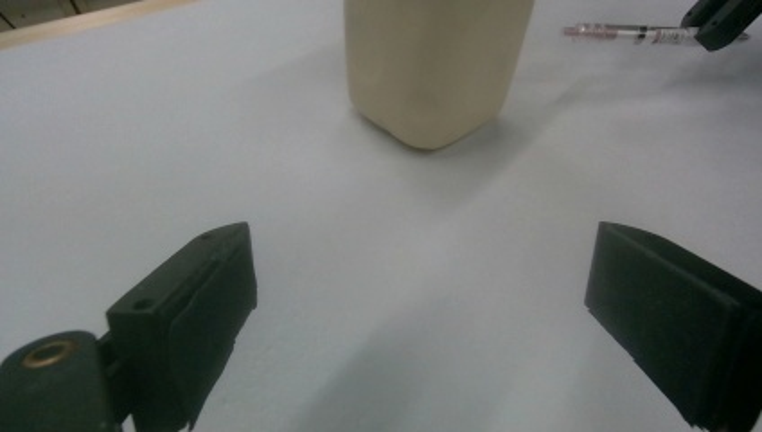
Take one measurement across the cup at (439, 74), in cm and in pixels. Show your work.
True span ≈ 9.6 cm
Edge pixels: (347, 74), (513, 74)
Span in the image = 513 − 347 = 166 px
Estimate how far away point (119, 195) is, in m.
0.203
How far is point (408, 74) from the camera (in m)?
0.192
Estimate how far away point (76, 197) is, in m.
0.202
